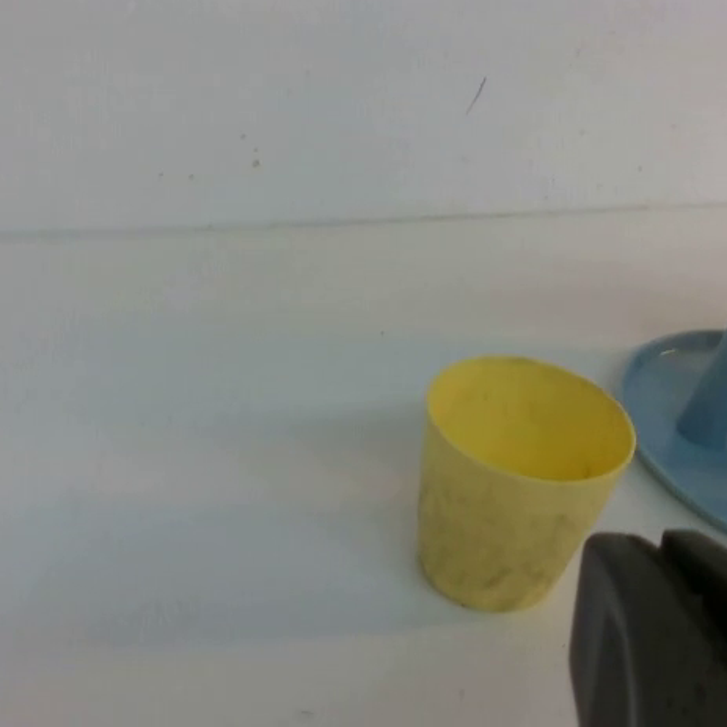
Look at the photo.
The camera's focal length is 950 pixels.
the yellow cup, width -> 71 mm
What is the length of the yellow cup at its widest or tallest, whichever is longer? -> 103 mm
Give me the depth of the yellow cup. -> 337 mm
